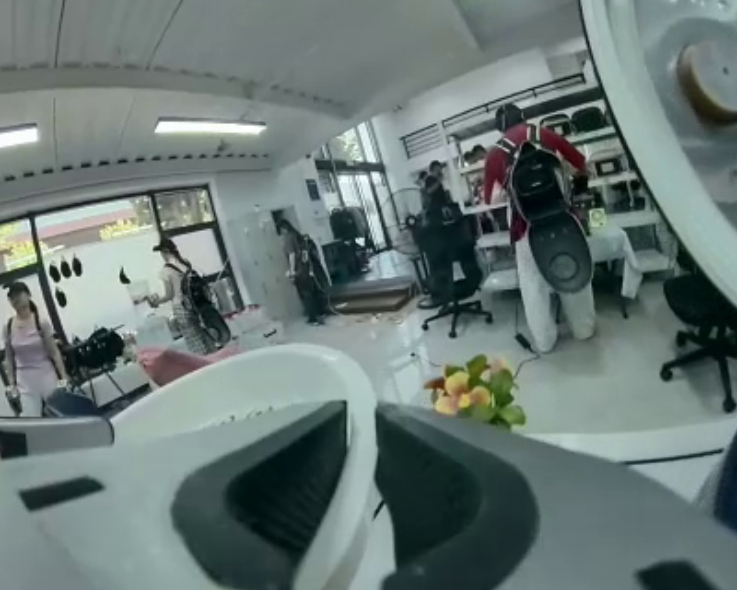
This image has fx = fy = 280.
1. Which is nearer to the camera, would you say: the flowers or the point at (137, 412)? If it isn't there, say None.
The point at (137, 412).
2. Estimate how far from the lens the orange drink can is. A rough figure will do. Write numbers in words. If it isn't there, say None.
None
